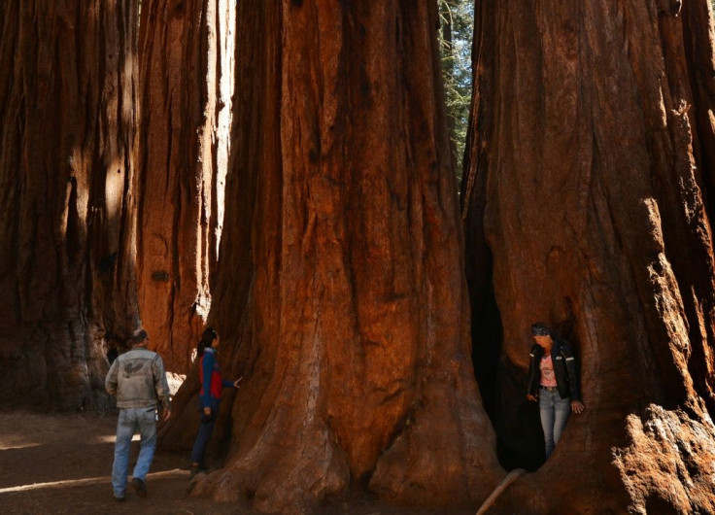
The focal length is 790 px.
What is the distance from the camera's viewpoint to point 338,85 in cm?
681

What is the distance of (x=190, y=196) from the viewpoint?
13.0 meters

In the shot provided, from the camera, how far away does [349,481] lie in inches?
254

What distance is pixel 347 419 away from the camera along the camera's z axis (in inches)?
259

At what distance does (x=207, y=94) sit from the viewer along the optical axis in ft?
43.6

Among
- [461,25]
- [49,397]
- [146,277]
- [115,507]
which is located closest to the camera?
[115,507]

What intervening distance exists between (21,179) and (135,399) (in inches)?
214

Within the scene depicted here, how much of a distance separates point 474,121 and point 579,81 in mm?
2216

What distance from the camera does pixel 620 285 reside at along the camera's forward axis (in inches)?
254

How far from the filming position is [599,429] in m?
6.12

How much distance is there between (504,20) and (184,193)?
704 cm

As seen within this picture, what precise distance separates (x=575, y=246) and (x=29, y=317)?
7113 millimetres

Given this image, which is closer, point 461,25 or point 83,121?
point 83,121

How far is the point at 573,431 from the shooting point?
623 centimetres

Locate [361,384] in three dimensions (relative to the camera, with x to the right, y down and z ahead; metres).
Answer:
(0.04, 1.07, 6.69)

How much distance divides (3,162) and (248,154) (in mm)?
4264

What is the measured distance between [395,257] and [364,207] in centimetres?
51

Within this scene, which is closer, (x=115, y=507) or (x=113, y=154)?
(x=115, y=507)

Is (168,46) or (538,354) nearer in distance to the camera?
(538,354)

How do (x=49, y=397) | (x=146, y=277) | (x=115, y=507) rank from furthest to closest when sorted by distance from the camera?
(x=146, y=277), (x=49, y=397), (x=115, y=507)

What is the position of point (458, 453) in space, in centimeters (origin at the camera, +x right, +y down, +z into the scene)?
(81, 158, 639)

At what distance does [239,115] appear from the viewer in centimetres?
873

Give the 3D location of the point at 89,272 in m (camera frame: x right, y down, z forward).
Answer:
(-3.68, 0.21, 10.86)
